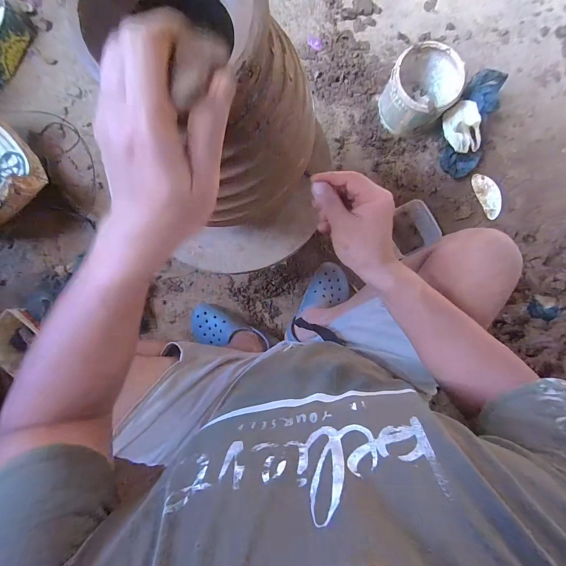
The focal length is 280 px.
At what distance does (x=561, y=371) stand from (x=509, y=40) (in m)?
0.955

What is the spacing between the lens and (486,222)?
82.2 centimetres

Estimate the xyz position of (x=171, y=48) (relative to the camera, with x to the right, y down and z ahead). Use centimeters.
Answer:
(-6.1, -12.7, 15.3)

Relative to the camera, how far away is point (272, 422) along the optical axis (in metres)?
0.265

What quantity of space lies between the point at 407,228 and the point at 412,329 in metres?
0.546

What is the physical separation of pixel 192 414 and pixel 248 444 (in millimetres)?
272

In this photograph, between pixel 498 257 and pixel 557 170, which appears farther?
pixel 557 170

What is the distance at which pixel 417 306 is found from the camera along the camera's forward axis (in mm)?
331

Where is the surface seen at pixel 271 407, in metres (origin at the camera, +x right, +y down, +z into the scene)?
(-0.012, 0.130, 0.292)

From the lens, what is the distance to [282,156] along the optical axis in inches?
13.93

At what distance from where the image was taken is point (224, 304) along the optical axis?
0.817 meters

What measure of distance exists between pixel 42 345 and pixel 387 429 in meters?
0.302

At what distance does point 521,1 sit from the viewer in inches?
33.84

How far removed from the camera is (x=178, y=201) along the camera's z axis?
19.0 cm

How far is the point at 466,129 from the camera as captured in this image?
748 millimetres

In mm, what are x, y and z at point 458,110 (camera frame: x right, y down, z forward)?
(464, -458, 745)

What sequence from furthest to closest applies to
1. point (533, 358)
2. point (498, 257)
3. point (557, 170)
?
point (557, 170), point (533, 358), point (498, 257)

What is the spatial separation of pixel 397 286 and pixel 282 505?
23.8 centimetres

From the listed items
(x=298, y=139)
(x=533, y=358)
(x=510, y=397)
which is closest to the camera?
(x=510, y=397)

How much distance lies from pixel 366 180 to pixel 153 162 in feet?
0.742

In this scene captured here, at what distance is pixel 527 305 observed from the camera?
0.710 m

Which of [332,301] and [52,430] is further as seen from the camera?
[332,301]

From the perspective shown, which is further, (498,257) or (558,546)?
(498,257)
